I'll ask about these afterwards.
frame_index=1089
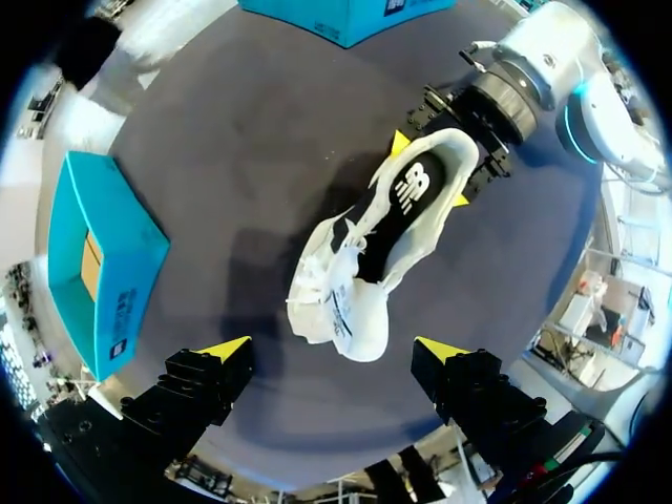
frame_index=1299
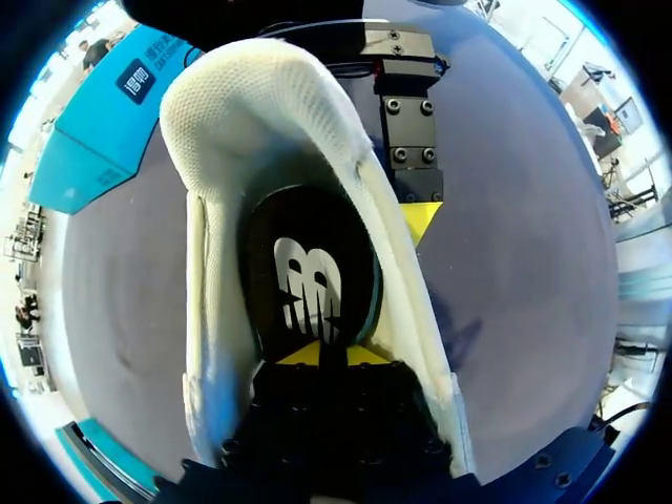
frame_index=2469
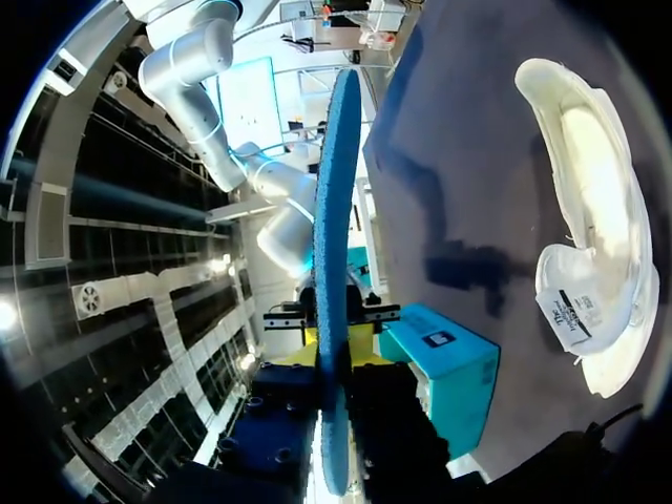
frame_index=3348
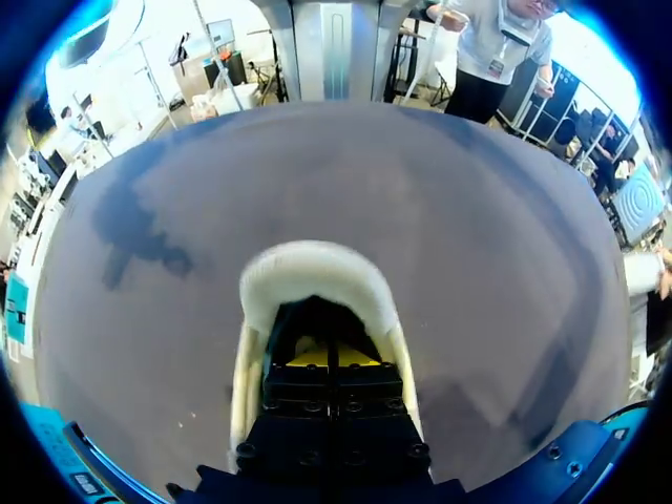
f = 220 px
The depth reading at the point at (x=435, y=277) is 17.9 centimetres.
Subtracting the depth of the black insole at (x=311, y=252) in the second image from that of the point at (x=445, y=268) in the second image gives 3.7 centimetres.
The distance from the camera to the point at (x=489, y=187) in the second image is 13.8 centimetres.
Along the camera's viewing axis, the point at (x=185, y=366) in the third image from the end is 13.6 centimetres out.
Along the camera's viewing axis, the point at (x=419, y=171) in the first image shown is 23.1 centimetres out.
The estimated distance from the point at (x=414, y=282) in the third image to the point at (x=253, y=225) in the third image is 742.1 centimetres.
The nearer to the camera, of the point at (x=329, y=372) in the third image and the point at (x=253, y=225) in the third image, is the point at (x=329, y=372) in the third image.
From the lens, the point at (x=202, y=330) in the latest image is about 15.9 centimetres away.
